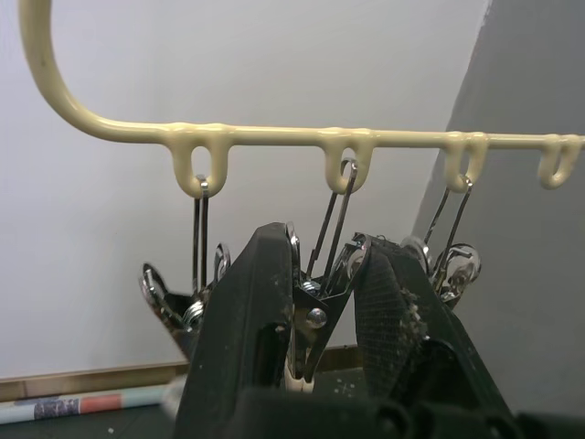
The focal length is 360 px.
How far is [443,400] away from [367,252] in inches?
1.42

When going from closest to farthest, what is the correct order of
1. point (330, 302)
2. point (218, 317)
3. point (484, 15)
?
point (218, 317) < point (330, 302) < point (484, 15)

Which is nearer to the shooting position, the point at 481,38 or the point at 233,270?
the point at 233,270

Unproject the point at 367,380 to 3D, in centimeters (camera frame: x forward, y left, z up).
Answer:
(7.4, -1.6, -3.3)

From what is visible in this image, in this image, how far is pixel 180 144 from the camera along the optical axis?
0.102 m

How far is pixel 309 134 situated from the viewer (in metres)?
0.111

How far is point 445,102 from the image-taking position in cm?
87.4

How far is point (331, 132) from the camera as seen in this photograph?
0.103 metres

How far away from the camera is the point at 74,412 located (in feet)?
2.862

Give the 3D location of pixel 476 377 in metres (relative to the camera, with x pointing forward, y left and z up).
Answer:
(0.061, -0.032, -0.027)

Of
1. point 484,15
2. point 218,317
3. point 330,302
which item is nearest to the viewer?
point 218,317

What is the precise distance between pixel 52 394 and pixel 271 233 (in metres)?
1.058

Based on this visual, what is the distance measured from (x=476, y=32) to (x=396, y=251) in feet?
3.152

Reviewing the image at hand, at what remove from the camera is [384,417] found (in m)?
0.048

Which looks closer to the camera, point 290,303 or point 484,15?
point 290,303

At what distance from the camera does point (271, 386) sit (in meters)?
0.062

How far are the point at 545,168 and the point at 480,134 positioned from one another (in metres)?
0.097

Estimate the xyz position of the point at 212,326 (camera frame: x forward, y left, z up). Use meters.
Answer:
(0.064, 0.014, -0.019)

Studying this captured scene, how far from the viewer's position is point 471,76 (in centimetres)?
81.4

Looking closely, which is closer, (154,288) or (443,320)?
(443,320)

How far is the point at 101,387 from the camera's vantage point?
89.8 centimetres

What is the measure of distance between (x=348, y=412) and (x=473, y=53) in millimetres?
944
